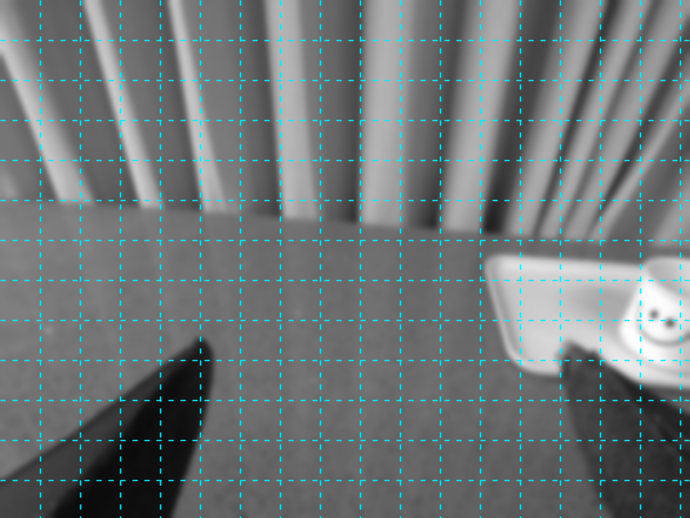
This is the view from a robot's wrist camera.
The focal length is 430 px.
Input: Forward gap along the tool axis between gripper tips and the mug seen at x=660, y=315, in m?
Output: 0.250
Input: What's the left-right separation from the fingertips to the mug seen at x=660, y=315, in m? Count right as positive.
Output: 0.293
